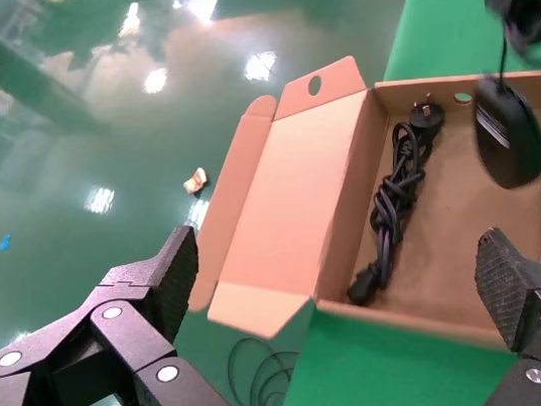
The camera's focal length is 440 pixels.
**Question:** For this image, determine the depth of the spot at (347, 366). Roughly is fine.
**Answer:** about 40 cm

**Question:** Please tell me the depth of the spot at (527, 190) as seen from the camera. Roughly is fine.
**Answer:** about 37 cm

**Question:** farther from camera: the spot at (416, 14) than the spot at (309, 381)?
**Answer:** yes

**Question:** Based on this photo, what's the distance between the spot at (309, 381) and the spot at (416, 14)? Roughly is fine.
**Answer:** about 44 cm

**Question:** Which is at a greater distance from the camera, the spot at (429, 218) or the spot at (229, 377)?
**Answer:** the spot at (229, 377)

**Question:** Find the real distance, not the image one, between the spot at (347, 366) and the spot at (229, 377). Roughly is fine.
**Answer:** about 97 cm

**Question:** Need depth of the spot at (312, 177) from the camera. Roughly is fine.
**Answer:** about 47 cm

